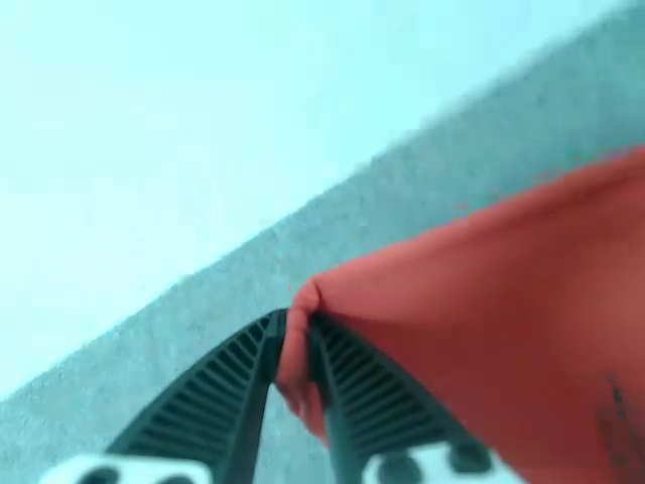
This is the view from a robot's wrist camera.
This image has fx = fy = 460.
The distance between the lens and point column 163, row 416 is 8.8 cm.
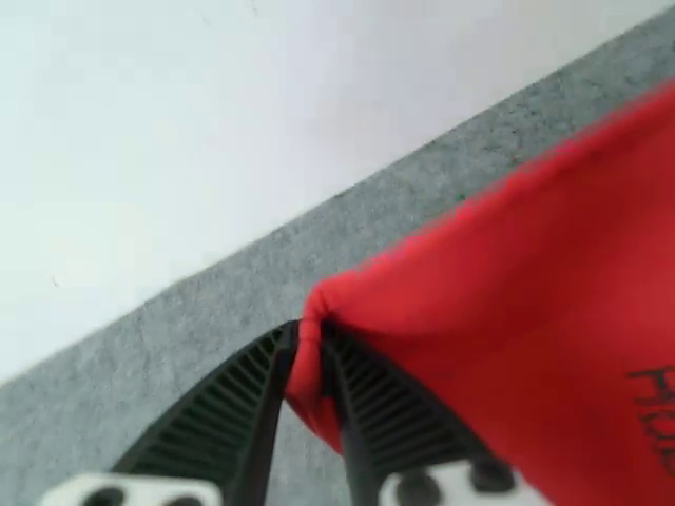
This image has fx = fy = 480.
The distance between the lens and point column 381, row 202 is 22.5 cm.
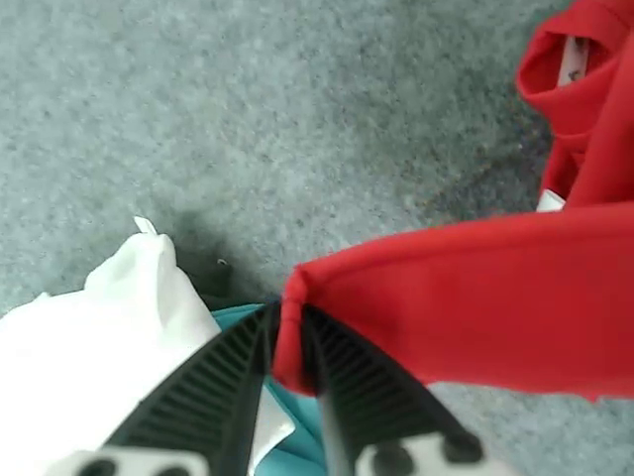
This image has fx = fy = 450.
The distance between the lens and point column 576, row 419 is 19.7 cm.
